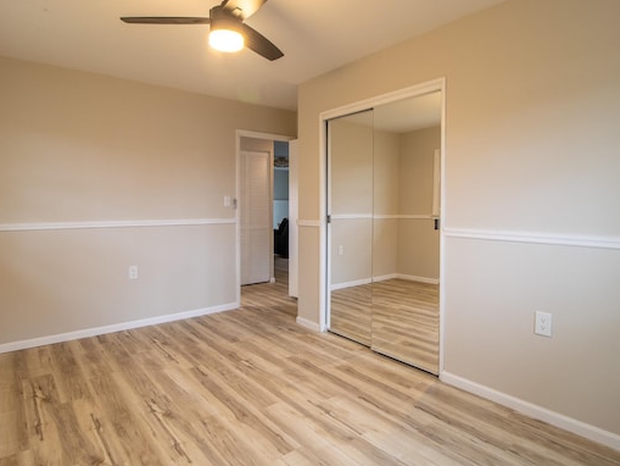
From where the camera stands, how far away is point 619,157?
1.76 metres

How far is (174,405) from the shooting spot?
2.14 metres

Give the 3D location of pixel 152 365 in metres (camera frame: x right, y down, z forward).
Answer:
(-1.16, 0.97, 2.68)

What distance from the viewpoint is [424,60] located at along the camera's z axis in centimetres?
248

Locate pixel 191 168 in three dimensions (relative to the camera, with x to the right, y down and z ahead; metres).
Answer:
(-1.24, -0.67, 3.78)

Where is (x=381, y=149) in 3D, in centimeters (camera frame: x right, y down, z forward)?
(66, -77, 340)

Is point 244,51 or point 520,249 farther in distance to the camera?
point 244,51

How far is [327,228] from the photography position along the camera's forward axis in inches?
135

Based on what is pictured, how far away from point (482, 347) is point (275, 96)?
311cm

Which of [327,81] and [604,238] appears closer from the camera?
[604,238]

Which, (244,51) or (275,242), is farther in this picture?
(275,242)

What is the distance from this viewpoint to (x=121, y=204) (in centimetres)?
337

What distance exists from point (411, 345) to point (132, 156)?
300 centimetres

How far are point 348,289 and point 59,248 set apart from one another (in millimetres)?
2620

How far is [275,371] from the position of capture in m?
2.59

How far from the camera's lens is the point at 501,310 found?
2205 mm

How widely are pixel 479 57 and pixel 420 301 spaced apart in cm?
223

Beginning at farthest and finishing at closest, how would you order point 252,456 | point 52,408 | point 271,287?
point 271,287 → point 52,408 → point 252,456

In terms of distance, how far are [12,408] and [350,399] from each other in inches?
76.8

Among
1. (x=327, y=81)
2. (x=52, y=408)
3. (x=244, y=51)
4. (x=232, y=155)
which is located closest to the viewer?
(x=52, y=408)

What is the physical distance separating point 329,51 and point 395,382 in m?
2.42

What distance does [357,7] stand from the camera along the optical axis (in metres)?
2.16

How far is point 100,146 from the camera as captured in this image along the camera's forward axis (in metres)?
3.22
